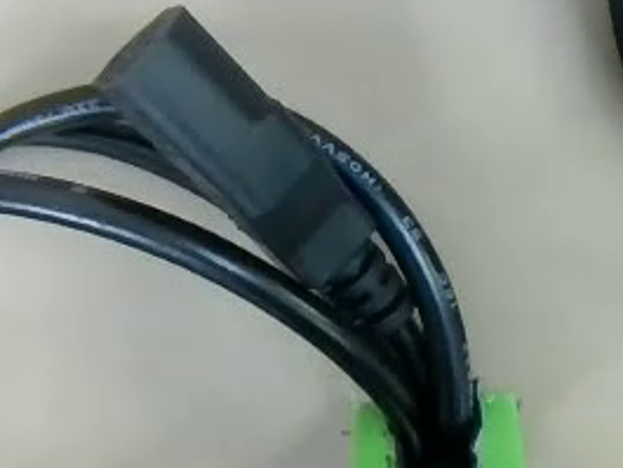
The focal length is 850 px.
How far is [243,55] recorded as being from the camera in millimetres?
151

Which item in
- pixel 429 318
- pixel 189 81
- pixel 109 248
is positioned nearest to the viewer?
pixel 189 81

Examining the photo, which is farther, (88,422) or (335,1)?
(88,422)

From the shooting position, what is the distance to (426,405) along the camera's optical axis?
0.14m

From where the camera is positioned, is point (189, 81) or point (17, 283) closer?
point (189, 81)

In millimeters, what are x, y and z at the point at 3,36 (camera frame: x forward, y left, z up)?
(157, 61, 38)

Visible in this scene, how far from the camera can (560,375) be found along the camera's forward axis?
16.1 cm

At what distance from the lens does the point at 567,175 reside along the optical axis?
0.486 ft

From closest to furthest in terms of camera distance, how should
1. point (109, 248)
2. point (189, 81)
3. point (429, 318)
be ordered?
point (189, 81) → point (429, 318) → point (109, 248)

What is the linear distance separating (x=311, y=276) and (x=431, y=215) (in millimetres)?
34

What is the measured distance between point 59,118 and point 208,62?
0.04 metres

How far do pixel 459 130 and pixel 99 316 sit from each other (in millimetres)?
82

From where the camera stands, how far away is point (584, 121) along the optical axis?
14.4cm

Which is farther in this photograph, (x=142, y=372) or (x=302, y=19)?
(x=142, y=372)

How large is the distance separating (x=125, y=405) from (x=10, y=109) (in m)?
0.07

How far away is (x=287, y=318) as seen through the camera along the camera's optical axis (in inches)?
5.25

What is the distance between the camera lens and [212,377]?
173 mm

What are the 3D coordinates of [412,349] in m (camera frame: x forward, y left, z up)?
(0.141, -0.017, -0.019)

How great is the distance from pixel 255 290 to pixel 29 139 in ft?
0.18

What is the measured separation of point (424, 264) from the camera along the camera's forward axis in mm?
135

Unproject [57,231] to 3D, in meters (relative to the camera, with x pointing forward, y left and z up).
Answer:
(0.168, 0.052, 0.001)

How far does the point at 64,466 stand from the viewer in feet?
0.61

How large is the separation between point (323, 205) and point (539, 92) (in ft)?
0.15
